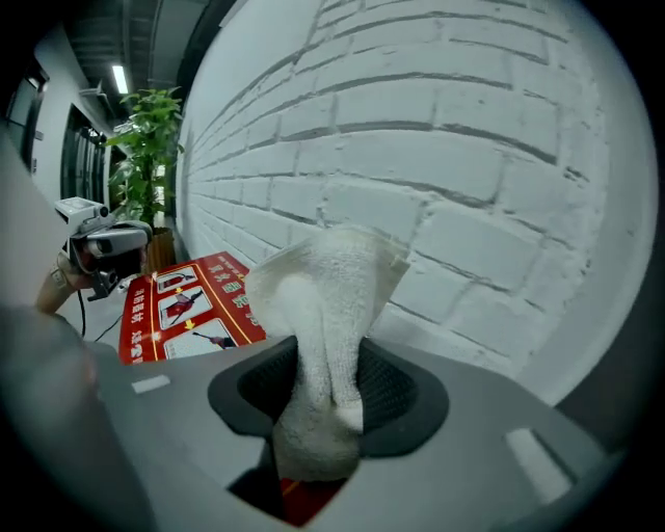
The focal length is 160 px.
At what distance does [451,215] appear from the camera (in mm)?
112

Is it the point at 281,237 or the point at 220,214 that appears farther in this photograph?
the point at 220,214

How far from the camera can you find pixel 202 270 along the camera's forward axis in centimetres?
21.4

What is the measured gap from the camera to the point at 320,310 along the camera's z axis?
8.4 centimetres

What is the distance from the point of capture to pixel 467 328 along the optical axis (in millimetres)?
121

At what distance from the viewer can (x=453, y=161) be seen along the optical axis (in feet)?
0.32

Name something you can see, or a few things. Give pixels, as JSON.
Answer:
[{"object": "potted plant", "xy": [150, 136]}]

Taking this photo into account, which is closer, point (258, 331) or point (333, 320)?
point (333, 320)

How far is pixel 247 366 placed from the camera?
5.3 cm

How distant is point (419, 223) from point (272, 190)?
0.760 feet

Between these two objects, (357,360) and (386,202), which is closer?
(357,360)

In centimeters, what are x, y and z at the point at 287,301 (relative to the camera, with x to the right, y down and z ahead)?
(-2.6, 2.2, 9.2)

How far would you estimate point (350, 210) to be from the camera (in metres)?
0.17

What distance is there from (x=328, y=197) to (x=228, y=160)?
1.249 feet

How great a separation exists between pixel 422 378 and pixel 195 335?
0.18 metres

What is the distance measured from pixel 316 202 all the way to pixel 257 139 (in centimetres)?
21.3

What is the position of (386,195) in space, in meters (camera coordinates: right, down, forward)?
(0.054, -0.069, 0.143)

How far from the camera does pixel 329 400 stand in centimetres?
7.6
